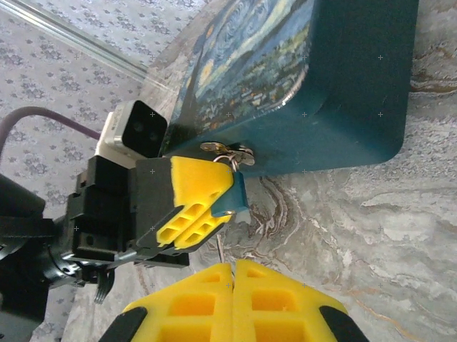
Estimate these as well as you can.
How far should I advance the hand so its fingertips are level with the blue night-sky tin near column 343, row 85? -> Approximately 2.0 inches
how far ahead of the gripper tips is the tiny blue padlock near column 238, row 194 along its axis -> Approximately 3.1 inches
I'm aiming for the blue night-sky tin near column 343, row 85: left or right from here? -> Right
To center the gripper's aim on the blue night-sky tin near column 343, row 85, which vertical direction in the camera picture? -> Up
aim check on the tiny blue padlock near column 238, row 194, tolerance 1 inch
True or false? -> True
